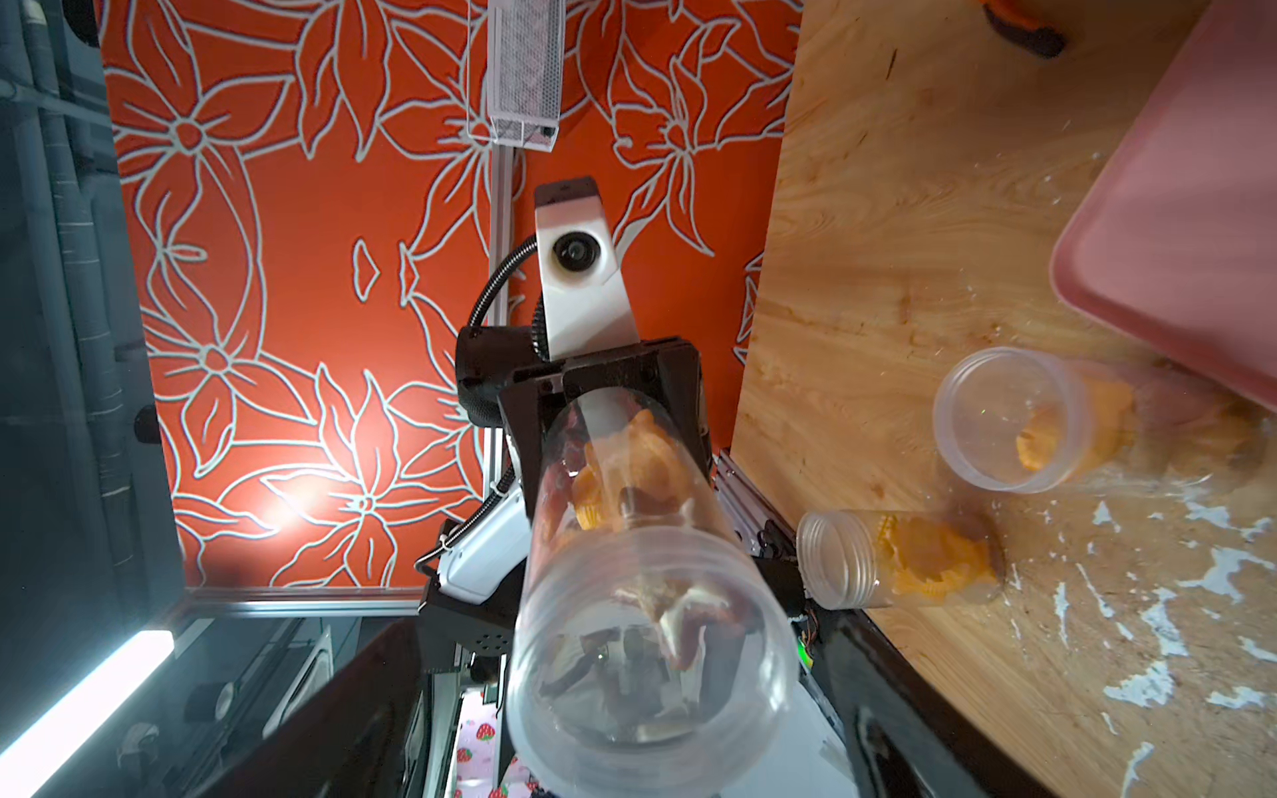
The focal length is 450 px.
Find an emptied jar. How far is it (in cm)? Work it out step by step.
Position in the image: (875, 558)
Endpoints: (798, 561), (1001, 554)
Size in pixels = √((1001 - 798)² + (561 - 554)²) = 203 px
True size ≈ 14.2 cm
Distance = focal length · true size / size in pixels = 450 · 14.2 / 203 = 31.5 cm
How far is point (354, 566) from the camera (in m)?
0.792
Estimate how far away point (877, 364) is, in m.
0.459
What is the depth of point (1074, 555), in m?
0.280
